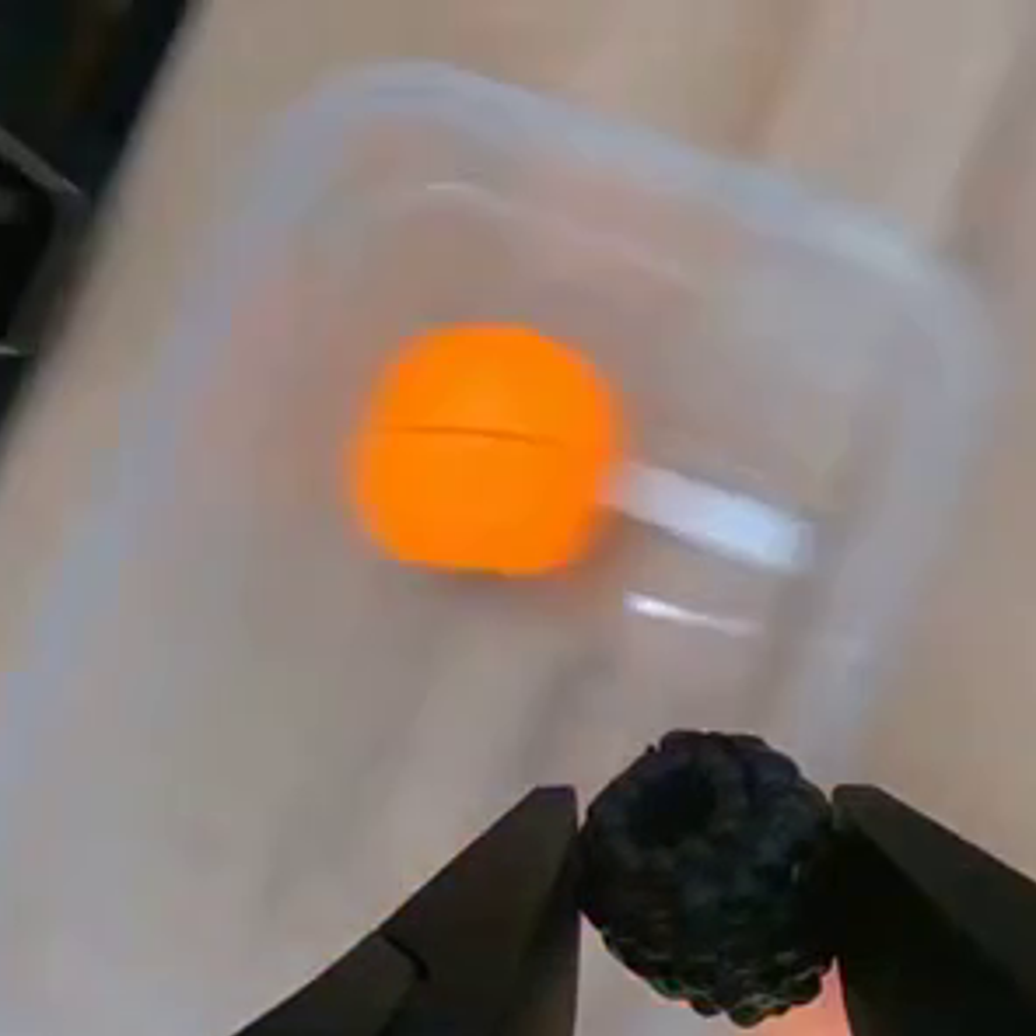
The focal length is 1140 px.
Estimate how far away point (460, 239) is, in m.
0.27
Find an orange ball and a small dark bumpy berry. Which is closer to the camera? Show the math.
Orange ball: pixel (488, 449), depth: about 21.1 cm
Small dark bumpy berry: pixel (705, 838), depth: about 10.0 cm
Compare the depths: 10.0 < 21.1
Answer: small dark bumpy berry
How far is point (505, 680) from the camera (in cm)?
25.7
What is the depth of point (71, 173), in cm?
28.0
